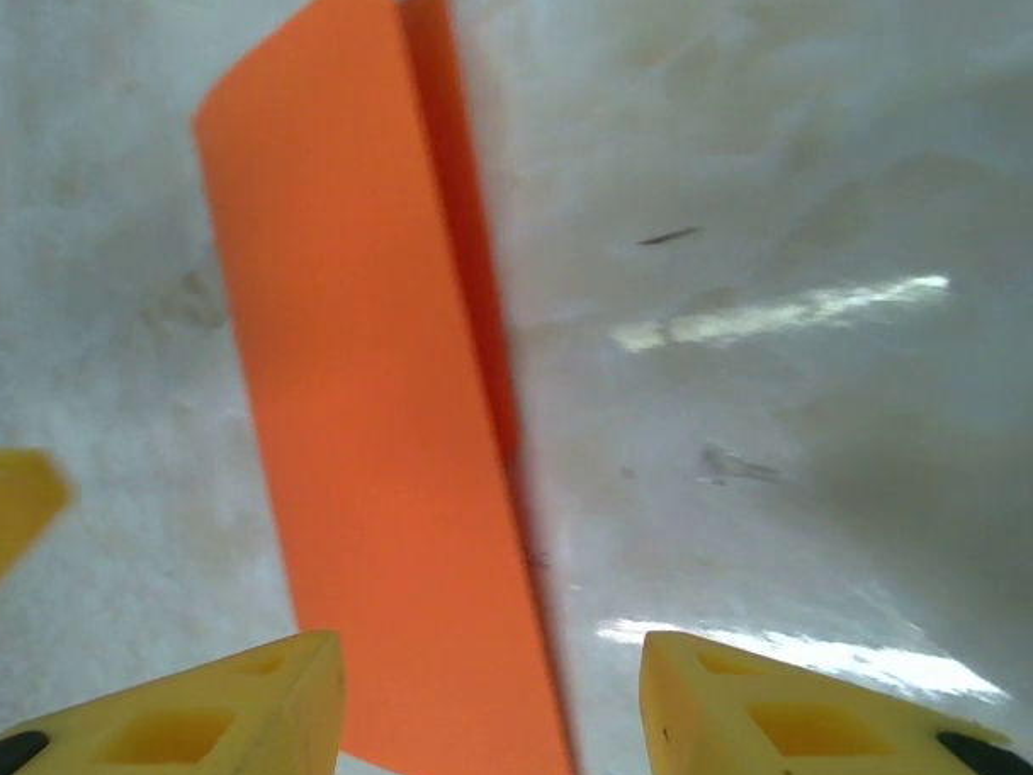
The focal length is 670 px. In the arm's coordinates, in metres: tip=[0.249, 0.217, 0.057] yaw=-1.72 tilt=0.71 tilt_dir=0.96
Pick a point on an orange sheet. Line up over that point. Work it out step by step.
Orange sheet: at (381, 449)
Where the gripper would land: (645, 556)
Gap right in the picture ≈ -0.073 m
Gap up in the picture ≈ 0.013 m
Picture right, in the arm's axes = (cos(yaw), sin(yaw)) = (cos(-1.72), sin(-1.72)) = (-0.149, -0.989)
Picture up, in the arm's axes = (-sin(yaw), cos(yaw)) = (0.989, -0.149)
Move = gap right × picture right + gap up × picture up = -0.073 × (-0.149, -0.989) + 0.013 × (0.989, -0.149) = (0.024, 0.070) m
Goal = tip + move = (0.249, 0.217) + (0.024, 0.070) = (0.273, 0.287) m
Length of the move = √(0.024² + 0.070²) = 0.074 m
Lined up before moving (within 0.02 m)? 0.074 ≥ 0.02, so no
